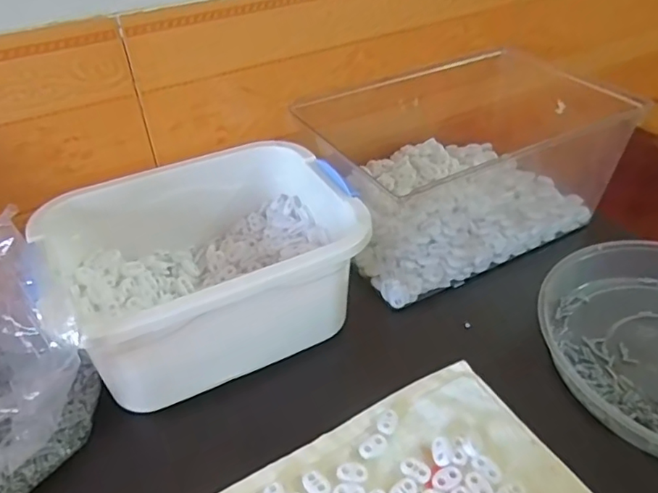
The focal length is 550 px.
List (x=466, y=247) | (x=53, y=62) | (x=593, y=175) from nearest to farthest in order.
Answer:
(x=53, y=62) → (x=466, y=247) → (x=593, y=175)

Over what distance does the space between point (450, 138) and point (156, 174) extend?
1.348 feet

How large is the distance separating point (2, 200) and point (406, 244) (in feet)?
1.231

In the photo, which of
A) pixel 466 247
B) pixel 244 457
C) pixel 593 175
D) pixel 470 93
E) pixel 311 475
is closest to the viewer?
pixel 311 475

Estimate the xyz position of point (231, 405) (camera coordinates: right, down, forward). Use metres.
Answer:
(-0.086, 0.140, 0.483)

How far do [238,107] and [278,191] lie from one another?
0.091 metres

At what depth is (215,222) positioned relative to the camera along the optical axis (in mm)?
560

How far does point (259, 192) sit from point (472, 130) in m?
0.341

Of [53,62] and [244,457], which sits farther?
[244,457]

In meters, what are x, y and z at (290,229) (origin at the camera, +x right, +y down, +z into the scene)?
(-0.037, -0.017, 0.531)

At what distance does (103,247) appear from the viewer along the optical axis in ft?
1.660

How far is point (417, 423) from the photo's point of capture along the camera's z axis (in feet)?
1.392

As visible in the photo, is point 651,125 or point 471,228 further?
point 651,125

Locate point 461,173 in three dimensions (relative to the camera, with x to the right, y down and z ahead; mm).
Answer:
(152, -83, 626)

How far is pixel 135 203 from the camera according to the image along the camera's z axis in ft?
1.673

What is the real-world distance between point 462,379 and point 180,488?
0.254 metres

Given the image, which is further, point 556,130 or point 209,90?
point 556,130

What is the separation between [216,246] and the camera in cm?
54.9

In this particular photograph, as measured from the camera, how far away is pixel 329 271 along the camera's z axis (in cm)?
43.5

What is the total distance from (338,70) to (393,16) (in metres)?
0.083

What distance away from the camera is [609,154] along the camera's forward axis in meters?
0.594

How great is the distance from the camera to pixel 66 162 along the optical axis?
1.594 feet

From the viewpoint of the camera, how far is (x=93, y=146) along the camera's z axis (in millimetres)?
488
